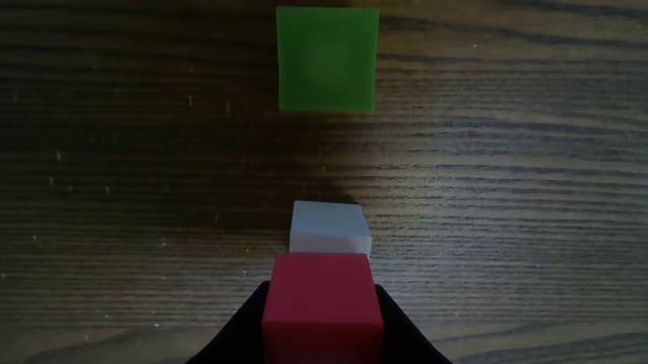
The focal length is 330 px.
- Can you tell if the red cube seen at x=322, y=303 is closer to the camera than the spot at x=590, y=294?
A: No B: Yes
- B
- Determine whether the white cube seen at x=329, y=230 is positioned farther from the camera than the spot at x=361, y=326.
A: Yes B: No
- A
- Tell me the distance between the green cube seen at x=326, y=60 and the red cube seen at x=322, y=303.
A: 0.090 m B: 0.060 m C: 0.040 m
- B
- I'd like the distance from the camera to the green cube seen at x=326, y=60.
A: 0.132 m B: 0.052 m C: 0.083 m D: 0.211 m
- C
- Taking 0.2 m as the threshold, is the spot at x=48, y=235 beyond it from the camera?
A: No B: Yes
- A
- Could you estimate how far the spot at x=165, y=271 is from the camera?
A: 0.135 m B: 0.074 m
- A
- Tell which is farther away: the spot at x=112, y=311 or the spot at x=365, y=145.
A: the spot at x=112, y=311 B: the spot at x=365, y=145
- A
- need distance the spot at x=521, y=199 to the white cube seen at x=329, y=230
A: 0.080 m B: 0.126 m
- A
